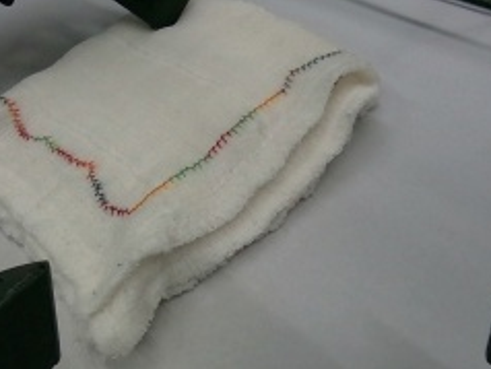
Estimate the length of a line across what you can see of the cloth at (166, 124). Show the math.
Actual span ~ 14.1 cm
Edge pixels: (22, 243), (292, 23)
Apparent span = sqrt((292 - 22)**2 + (243 - 23)**2) = 348 px
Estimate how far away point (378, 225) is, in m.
0.15
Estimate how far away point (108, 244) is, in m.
0.15
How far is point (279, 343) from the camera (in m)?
0.13
